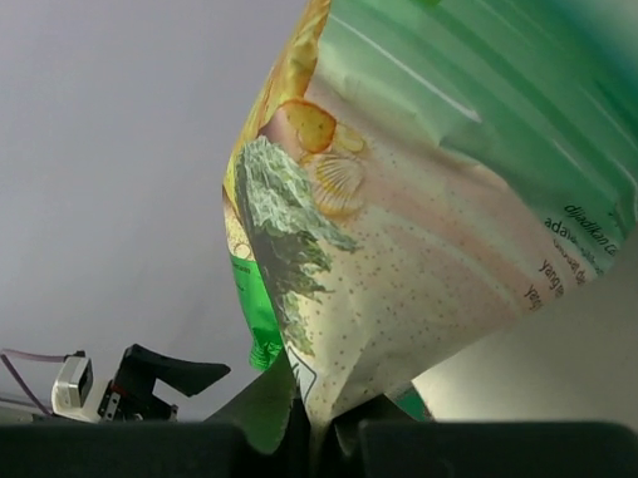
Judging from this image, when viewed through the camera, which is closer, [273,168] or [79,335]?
[273,168]

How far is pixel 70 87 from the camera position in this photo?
70.0 centimetres

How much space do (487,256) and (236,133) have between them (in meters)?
0.736

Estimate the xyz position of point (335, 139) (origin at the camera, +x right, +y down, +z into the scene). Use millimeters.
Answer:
(3, -19, 98)

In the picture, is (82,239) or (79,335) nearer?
(82,239)

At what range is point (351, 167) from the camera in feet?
0.319

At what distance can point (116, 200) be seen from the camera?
31.11 inches

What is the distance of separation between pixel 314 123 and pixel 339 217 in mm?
20

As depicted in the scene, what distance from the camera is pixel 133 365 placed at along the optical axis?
58.1cm

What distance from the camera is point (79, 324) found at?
34.44 inches

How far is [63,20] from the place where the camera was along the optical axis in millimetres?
661

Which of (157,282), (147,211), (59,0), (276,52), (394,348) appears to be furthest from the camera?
(157,282)

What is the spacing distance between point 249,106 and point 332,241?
72.3 cm

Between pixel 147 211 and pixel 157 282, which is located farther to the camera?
pixel 157 282

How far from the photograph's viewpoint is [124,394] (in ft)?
1.801

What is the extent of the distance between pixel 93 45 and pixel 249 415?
73.9 cm

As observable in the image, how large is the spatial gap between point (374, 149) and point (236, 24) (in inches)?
27.60

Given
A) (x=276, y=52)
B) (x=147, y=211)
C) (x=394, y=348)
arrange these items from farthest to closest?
(x=147, y=211)
(x=276, y=52)
(x=394, y=348)

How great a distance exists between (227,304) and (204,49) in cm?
45.3

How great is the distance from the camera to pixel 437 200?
0.312 feet

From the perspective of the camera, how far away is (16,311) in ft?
2.732

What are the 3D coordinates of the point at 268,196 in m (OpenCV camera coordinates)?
(-0.010, -0.009, 0.101)

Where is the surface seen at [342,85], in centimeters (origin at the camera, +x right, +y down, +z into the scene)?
(0.5, -3.1, 10.0)
